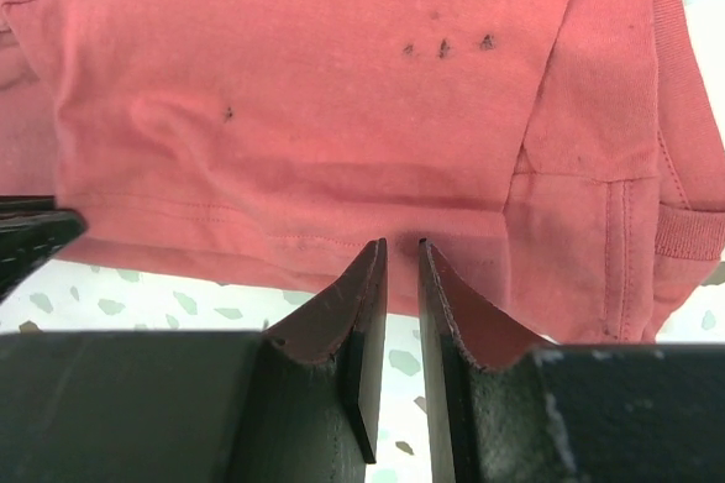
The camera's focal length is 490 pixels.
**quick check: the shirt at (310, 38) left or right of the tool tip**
left

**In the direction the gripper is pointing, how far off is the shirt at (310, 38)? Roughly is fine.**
0.08 m

